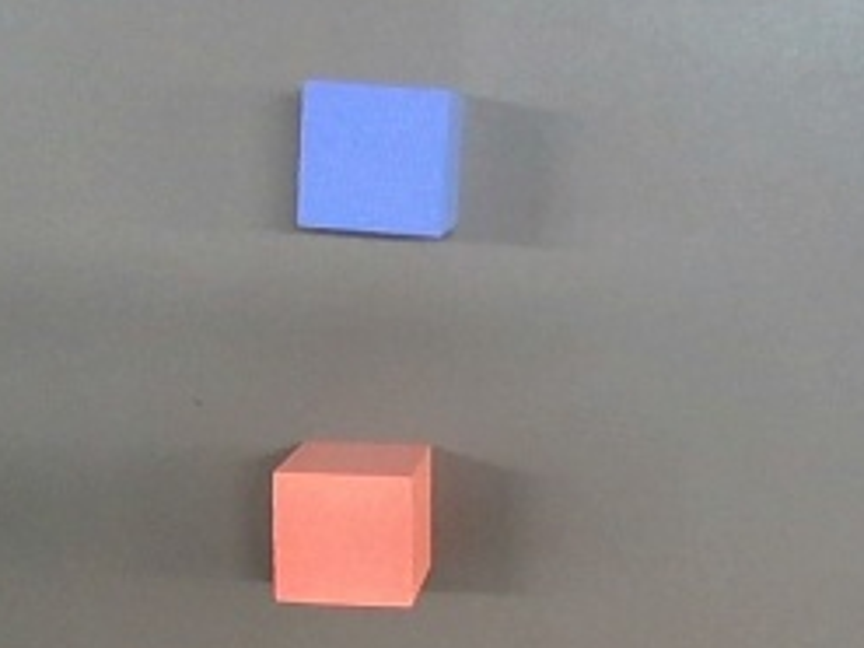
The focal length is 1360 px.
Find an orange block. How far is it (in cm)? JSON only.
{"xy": [351, 527], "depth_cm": 59.5}
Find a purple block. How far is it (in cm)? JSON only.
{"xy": [376, 159], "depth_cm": 56.1}
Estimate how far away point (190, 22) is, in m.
0.610
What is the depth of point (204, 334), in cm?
64.2
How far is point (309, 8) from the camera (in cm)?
60.6
